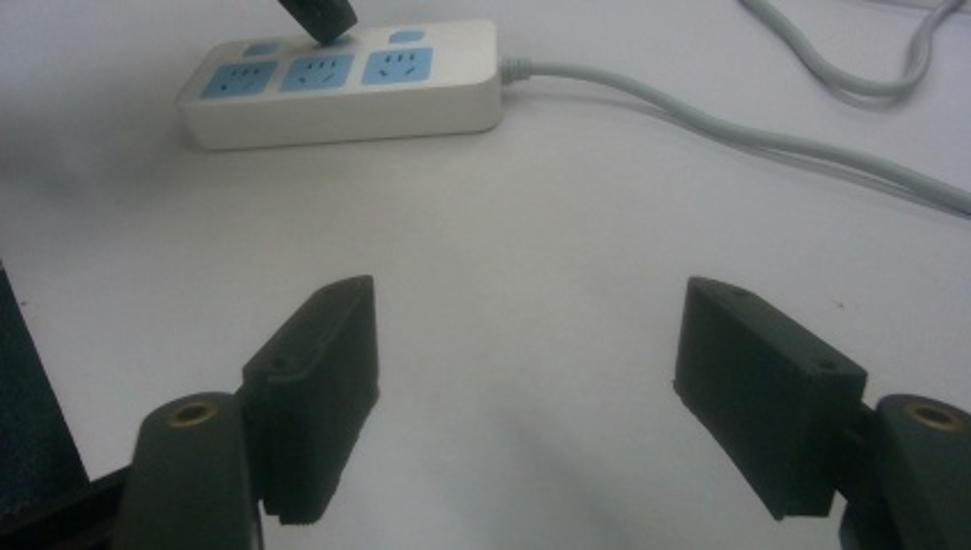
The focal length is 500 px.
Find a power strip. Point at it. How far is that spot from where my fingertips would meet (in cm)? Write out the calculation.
Where the fingertips would meet: at (524, 303), depth: about 11.2 cm
Power strip: at (401, 81), depth: about 24.0 cm
Forward = object depth - fingertip depth = 24.0 - 11.2 = 12.8 cm
Right of the fingertips: about -4.9 cm
Down from the fingertips: about -10.0 cm
Distance = sqrt(forward^2 + right^2 + down^2) = sqrt(12.8^2 + (-4.9)^2 + (-10.0)^2) = 17.0 cm
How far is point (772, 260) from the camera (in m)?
0.20
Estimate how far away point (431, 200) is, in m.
0.23
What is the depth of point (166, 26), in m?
0.36
